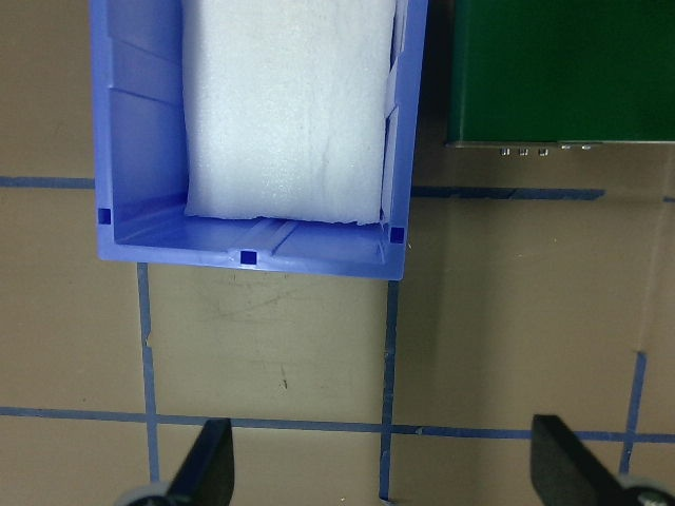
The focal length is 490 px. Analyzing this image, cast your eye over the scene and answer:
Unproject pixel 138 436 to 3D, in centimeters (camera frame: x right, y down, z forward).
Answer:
(-22.7, 20.2, 53.8)

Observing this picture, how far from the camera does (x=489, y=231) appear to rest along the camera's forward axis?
1.506 feet

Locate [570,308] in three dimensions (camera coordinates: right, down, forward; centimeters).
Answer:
(21.5, 5.4, 47.5)

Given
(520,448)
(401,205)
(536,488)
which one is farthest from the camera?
(520,448)

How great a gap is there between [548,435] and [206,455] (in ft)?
0.278

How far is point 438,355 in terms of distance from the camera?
49.5 cm

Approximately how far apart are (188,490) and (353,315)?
0.386 metres

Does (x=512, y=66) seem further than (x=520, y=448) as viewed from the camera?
No

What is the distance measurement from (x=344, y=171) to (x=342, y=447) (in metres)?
0.301

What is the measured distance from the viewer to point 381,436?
52.3 cm

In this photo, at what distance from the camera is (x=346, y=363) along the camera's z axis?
1.646 ft

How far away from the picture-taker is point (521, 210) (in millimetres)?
452

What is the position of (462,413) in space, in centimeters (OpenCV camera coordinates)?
(12.0, 16.7, 51.1)

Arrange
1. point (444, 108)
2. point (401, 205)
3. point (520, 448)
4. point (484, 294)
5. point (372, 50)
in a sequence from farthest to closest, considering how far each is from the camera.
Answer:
point (520, 448) > point (484, 294) > point (444, 108) > point (372, 50) > point (401, 205)

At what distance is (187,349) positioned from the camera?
506mm

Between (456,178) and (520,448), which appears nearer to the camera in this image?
(456,178)

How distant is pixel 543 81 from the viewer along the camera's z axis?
35.3 cm

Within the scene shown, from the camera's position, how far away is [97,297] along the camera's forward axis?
1.626ft

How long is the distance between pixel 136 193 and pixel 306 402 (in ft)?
0.905

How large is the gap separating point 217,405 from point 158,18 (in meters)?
0.371

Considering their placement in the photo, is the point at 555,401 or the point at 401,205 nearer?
the point at 401,205

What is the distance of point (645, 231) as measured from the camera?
0.452 m

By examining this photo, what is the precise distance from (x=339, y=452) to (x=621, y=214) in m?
0.369
